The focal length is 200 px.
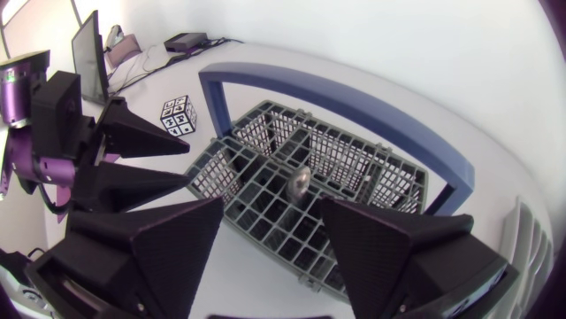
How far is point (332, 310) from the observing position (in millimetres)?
184

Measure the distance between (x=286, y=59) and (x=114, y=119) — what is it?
0.533 m

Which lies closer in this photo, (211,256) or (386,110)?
(386,110)

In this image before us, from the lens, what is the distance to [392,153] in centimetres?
18.2

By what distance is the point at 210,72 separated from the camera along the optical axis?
14.2 cm

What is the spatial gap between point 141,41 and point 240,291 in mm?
2145

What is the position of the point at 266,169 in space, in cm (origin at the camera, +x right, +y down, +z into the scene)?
(-0.8, 1.9, 18.7)

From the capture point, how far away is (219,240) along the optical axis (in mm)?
261

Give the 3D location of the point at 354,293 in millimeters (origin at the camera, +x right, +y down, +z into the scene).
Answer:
(36, 66, 69)

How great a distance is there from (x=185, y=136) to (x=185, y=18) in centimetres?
85.3

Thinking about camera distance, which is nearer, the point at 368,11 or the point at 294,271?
the point at 294,271

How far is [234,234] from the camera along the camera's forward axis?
26.5 cm

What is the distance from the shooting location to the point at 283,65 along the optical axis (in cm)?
55.5

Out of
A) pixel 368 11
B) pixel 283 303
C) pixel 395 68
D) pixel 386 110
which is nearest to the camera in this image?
pixel 386 110

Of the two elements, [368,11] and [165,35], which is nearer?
[368,11]

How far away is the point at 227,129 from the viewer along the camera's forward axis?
211 mm

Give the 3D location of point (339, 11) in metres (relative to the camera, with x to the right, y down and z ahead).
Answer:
(0.174, -0.374, 0.431)

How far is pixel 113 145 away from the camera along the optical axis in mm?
150

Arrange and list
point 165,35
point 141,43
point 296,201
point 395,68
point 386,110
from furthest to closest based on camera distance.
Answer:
point 141,43 → point 165,35 → point 395,68 → point 296,201 → point 386,110

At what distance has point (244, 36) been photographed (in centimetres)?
71.4

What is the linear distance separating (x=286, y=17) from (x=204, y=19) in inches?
18.60

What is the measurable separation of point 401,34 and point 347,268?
528 mm

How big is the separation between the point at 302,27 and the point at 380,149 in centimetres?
51.8
